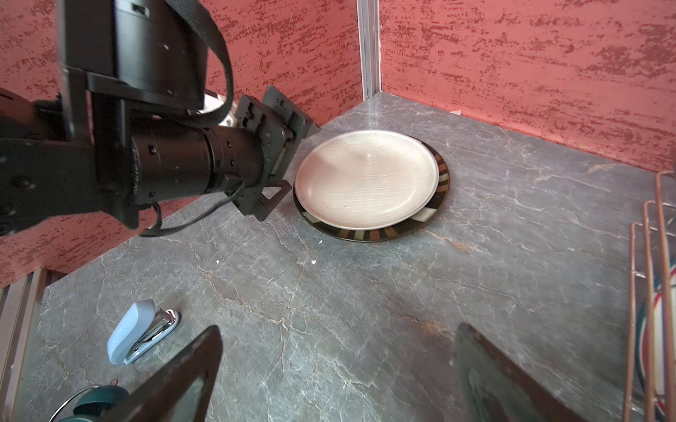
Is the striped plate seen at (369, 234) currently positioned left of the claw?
No

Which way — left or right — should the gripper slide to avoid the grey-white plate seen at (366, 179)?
Left

